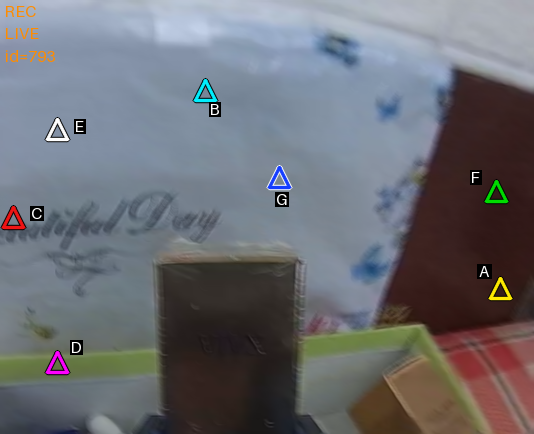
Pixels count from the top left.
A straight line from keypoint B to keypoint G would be 7.4 cm long.
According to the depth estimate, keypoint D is 23.9 cm from the camera.
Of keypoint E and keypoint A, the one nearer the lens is keypoint E.
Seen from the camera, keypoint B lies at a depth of 27.2 cm.
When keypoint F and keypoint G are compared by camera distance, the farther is keypoint F.
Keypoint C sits 26.3 cm from the camera.
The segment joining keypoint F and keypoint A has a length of 12.4 cm.
